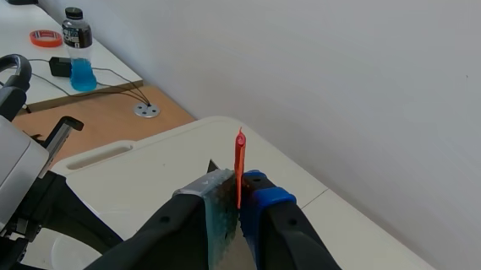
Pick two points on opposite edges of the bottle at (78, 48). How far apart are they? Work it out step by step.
Actual size ≈ 22.3 cm
Endpoints: (74, 8), (83, 90)
Apparent size = sqrt((83 - 74)^2 + (90 - 8)^2) = 82 px
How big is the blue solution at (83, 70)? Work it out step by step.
Actual size ≈ 9.3 cm
Endpoints: (83, 58), (83, 91)
Apparent size = 91 - 58 = 33 px
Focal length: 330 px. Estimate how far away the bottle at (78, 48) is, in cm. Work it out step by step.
Depth = focal length * actual size / apparent size = 330 * 22.3 / 82 = 89.7 cm
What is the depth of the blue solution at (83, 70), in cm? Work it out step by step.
Depth = focal length * actual size / apparent size = 330 * 9.3 / 33 = 93.0 cm
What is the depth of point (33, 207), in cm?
19.6
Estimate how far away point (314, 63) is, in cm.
66.7
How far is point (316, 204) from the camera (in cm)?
55.9
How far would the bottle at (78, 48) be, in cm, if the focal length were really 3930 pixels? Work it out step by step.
Depth = focal length * actual size / apparent size = 3930 * 22.3 / 82 = 1068.8 cm
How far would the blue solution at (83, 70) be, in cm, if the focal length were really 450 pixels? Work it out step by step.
Depth = focal length * actual size / apparent size = 450 * 9.3 / 33 = 126.8 cm
